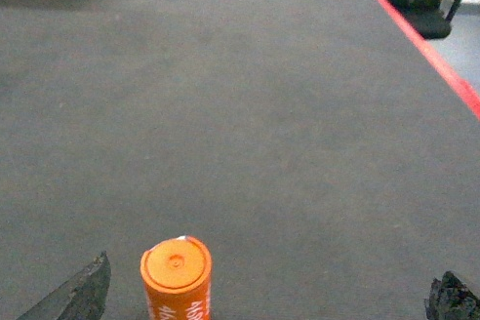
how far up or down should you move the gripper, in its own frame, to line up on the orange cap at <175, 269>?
down by 10.3 centimetres
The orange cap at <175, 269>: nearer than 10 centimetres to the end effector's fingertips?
no
